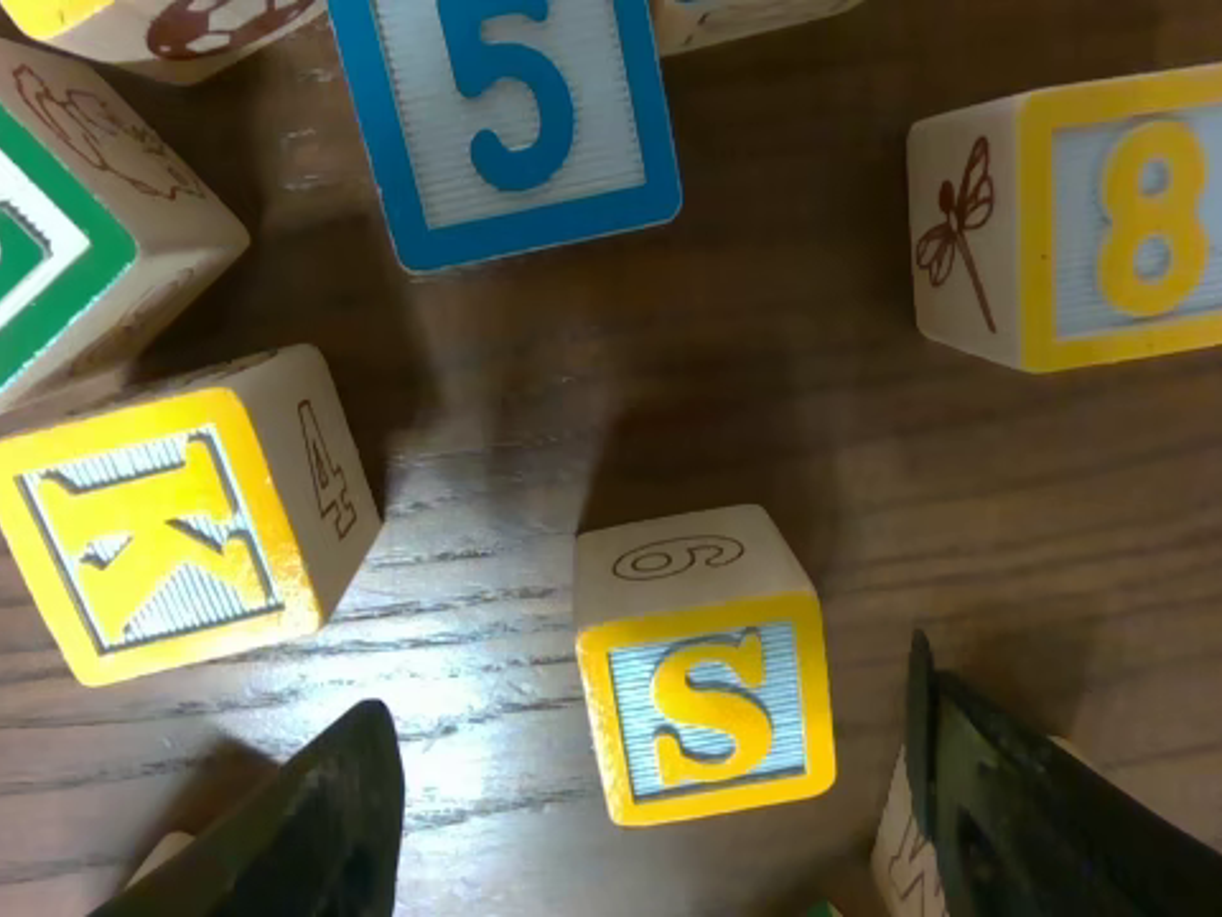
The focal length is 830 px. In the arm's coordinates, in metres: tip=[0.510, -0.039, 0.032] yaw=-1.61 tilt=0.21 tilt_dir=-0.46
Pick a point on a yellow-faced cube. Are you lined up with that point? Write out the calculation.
Yellow-faced cube: at (698, 602)
Going straight down, the gripper lands at: (629, 719)
Offset right in the picture: about 0.008 m
Offset up in the picture: about 0.015 m
Picture right, in the arm's axes = (cos(yaw), sin(yaw)) = (cos(-1.61), sin(-1.61)) = (-0.039, -0.999)
Picture up, in the arm's axes = (-sin(yaw), cos(yaw)) = (0.999, -0.039)
Move = offset right * picture right + offset up * picture up = 0.008 * (-0.039, -0.999) + 0.015 * (0.999, -0.039) = (0.015, -0.009) m
New position = tip + move = (0.510, -0.039) + (0.015, -0.009) = (0.525, -0.048) m
Length of the move = sqrt(0.015^2 + (-0.009)^2) = 0.017 m
Lined up (within 0.02 m)? 0.017 < 0.02, so yes
